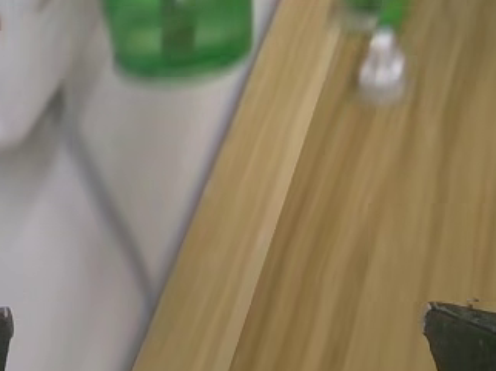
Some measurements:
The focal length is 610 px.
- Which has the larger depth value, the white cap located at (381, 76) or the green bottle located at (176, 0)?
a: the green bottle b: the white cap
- b: the white cap
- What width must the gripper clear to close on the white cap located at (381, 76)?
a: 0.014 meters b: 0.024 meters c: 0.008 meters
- b: 0.024 meters
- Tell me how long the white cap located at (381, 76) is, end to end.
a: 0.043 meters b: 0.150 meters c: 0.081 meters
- a: 0.043 meters
